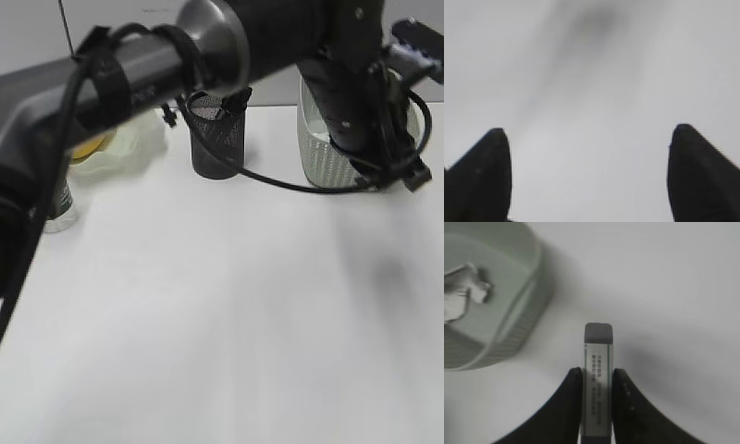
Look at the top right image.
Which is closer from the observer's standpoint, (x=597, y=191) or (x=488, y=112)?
(x=597, y=191)

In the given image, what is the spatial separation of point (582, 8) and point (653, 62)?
0.103 meters

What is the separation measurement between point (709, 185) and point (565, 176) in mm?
265

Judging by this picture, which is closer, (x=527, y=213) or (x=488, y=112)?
(x=527, y=213)

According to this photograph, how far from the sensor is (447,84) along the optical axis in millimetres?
384

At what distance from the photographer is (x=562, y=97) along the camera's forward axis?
15.17 inches

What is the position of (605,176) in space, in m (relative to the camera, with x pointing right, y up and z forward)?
(0.012, -0.055, 0.351)

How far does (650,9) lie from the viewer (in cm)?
45.1

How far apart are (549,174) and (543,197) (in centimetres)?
2.0

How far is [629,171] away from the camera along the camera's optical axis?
355 millimetres

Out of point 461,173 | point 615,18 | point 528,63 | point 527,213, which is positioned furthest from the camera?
point 615,18

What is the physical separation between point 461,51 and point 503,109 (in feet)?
0.267

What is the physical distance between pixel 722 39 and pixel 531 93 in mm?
215

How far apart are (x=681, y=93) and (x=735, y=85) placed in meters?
0.058

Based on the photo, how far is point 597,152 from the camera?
36.1 centimetres

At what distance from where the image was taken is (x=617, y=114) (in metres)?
0.381

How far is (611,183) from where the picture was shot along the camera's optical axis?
348mm

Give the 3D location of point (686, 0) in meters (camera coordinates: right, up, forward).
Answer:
(0.111, 0.129, 0.462)

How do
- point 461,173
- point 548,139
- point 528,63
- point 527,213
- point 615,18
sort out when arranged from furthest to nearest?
point 615,18 > point 528,63 > point 548,139 > point 527,213 > point 461,173

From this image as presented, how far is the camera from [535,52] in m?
0.410

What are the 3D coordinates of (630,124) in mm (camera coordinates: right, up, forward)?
(36, -12, 377)

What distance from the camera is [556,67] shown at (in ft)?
1.318

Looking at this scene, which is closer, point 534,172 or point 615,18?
point 534,172
